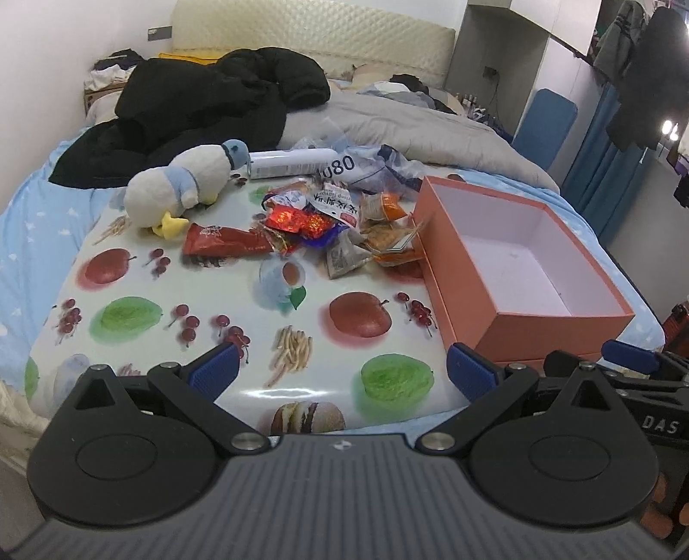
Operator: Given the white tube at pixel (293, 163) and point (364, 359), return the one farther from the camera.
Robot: The white tube at pixel (293, 163) lies farther out.
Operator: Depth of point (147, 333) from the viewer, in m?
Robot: About 0.349 m.
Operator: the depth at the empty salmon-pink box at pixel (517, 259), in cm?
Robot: Approximately 62.4 cm.
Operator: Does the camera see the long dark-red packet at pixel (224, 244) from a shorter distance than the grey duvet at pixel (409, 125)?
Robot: yep
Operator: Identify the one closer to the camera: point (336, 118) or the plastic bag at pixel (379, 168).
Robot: Looks like the plastic bag at pixel (379, 168).
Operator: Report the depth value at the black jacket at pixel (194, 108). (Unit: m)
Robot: I'd estimate 0.644 m.
